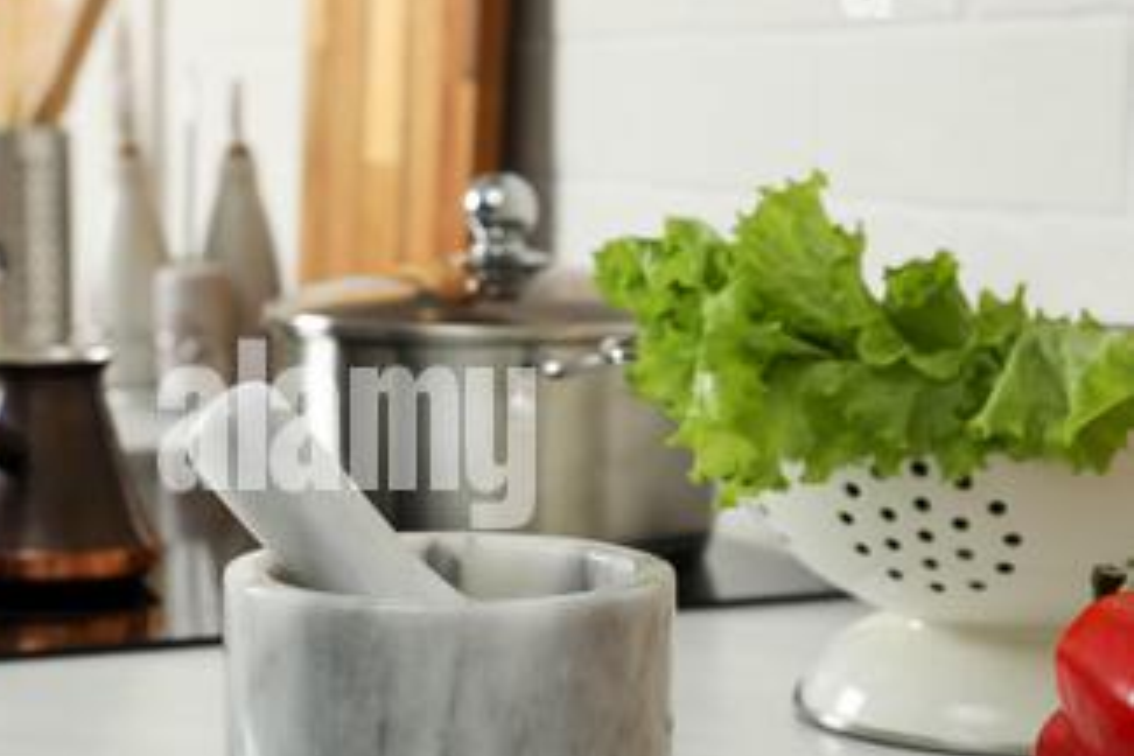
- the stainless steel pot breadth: 0.21 meters.
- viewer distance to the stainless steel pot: 1.77 meters.
